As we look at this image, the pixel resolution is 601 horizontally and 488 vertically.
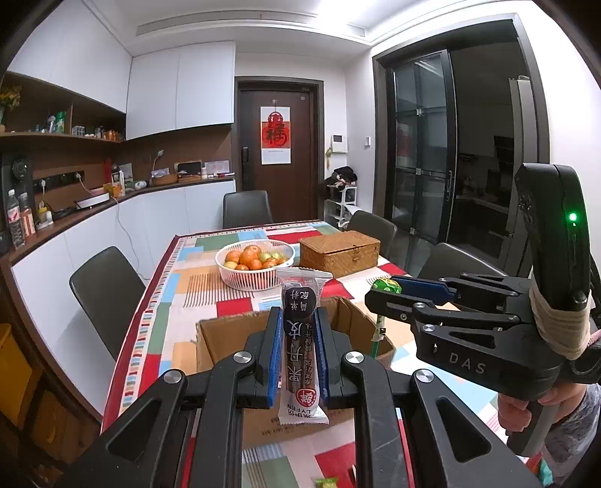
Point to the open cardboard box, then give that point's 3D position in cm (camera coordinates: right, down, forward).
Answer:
[225,338], at (-11.0, 12.5, 32.3)

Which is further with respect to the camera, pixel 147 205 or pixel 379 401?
pixel 147 205

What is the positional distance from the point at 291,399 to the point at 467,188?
1693 millimetres

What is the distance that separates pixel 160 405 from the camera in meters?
0.053

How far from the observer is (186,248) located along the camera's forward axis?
39.00 inches

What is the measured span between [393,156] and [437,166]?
0.524 meters

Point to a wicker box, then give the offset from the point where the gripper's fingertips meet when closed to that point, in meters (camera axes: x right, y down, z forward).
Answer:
[339,251], offset (0.128, -0.047, 0.570)

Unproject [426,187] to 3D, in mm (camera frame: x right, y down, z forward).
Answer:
(1006, -529, 1546)

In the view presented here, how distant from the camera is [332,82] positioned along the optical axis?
6.750 ft

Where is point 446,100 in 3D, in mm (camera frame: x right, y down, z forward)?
(1038, -1080, 1088)

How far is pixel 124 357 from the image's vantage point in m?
0.370

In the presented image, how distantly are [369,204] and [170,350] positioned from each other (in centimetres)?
214.2

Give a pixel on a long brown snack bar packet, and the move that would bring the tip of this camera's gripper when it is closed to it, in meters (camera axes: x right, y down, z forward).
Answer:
(300, 338), offset (0.002, 0.008, -0.016)

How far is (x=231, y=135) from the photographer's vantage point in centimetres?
200.1

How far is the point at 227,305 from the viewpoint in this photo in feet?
1.938

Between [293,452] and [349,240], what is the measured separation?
0.663 metres

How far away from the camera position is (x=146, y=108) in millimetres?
1389

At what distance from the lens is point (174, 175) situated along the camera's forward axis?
182.4 centimetres

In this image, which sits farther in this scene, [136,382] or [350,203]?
[350,203]

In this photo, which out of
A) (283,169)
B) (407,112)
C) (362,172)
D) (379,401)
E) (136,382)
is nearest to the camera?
(379,401)
